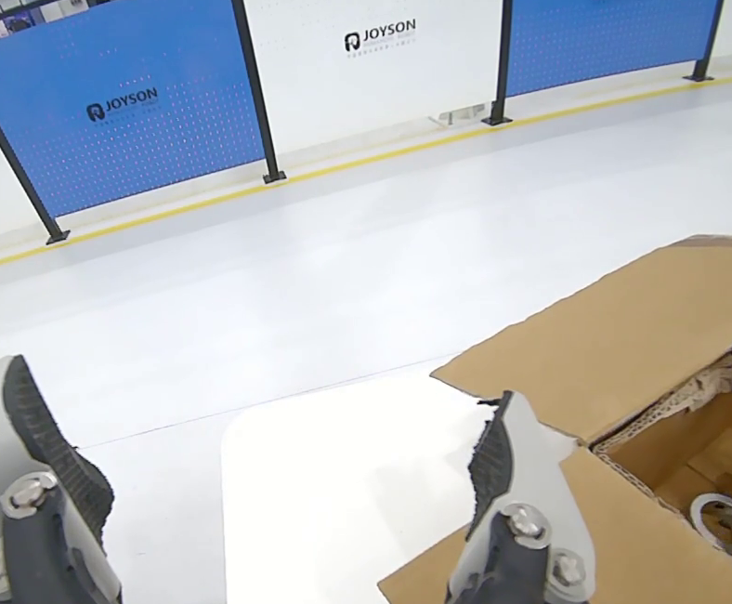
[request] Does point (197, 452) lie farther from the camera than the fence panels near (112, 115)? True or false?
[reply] false
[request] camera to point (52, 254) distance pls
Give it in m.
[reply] 2.34
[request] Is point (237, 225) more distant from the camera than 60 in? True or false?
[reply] true
